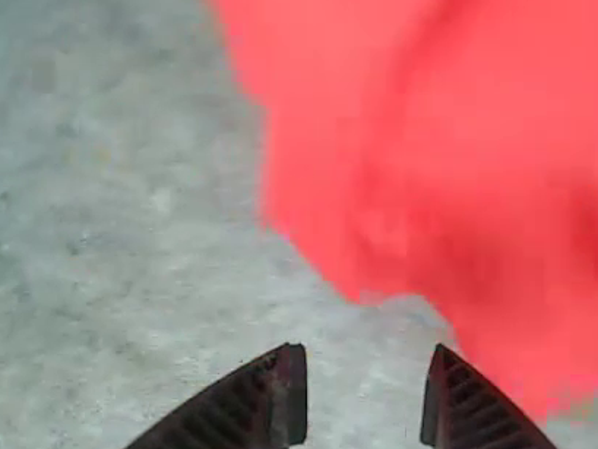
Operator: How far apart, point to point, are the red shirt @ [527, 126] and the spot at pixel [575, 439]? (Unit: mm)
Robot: 113 millimetres.
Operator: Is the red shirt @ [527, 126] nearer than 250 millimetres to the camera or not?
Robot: Yep.
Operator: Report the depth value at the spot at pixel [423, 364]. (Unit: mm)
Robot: 209 millimetres.
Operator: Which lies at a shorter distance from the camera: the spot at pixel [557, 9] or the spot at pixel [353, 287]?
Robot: The spot at pixel [557, 9].
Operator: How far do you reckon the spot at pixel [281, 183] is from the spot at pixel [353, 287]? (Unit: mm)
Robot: 39 millimetres.
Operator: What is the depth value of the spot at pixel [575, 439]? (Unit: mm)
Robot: 216 millimetres.
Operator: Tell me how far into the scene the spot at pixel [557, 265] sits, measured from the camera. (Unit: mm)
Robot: 190 millimetres.
